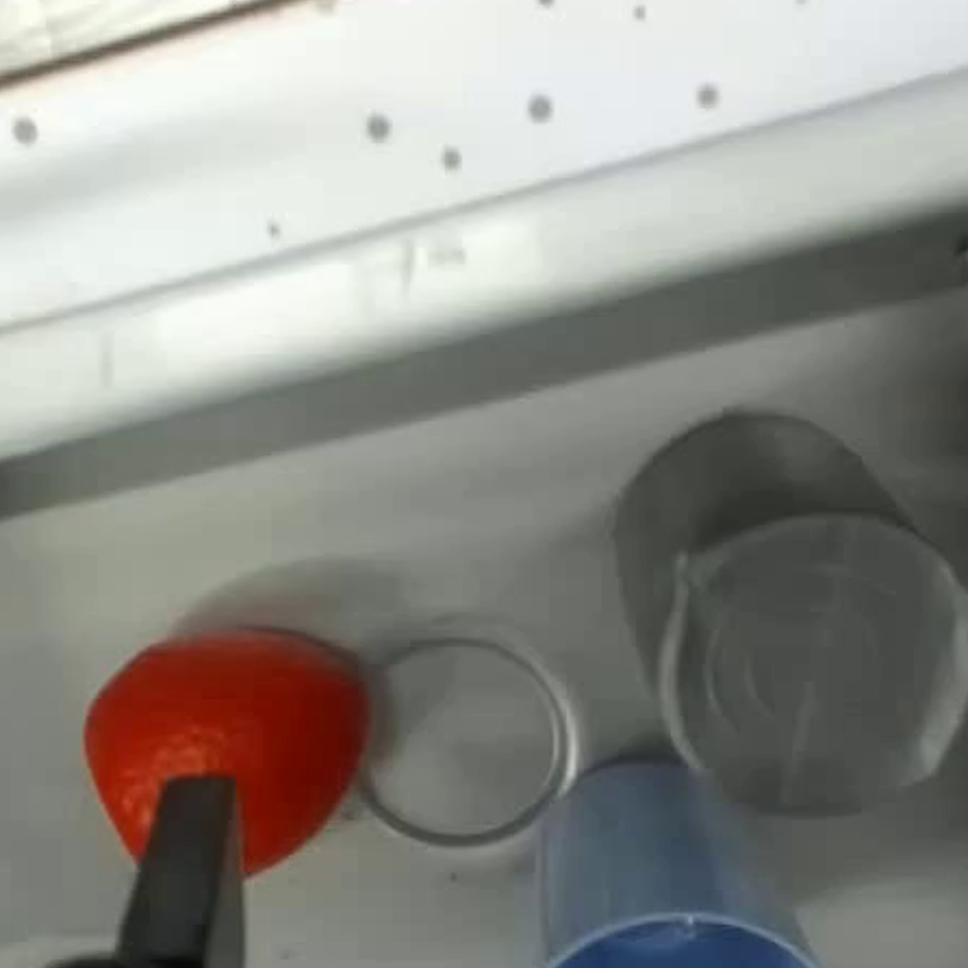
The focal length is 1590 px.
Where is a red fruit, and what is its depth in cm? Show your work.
Position in the image: (231, 704)
Edges: (85, 725), (356, 767)
Size in pixels = √((356 − 85)² + (767 − 725)²) = 274 px
Actual size ≈ 4.4 cm
Distance from the camera = focal length × actual size / size in pixels = 1590 × 4.4 / 274 = 25.5 cm
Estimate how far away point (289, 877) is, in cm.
29.2
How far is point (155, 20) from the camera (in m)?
0.30
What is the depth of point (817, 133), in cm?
17.6
